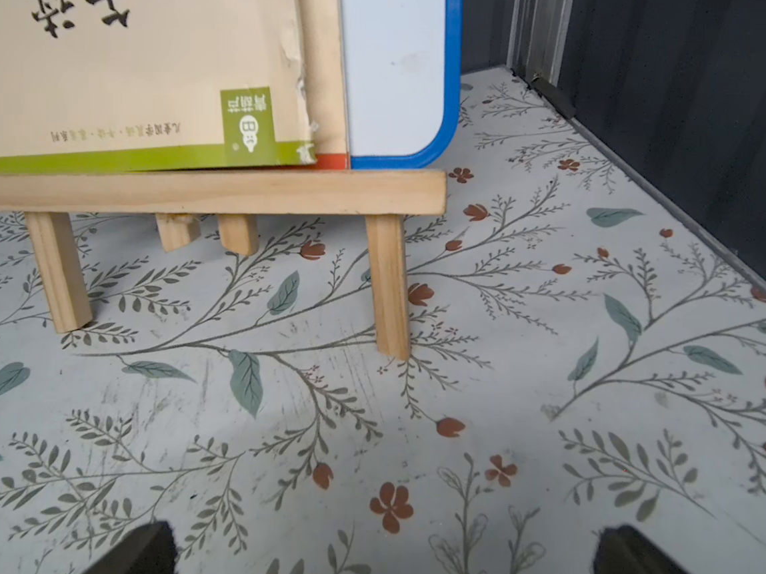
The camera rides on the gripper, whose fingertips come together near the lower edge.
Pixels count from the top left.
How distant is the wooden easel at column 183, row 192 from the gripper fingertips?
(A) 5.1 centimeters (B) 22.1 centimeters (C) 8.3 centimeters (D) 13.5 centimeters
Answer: D
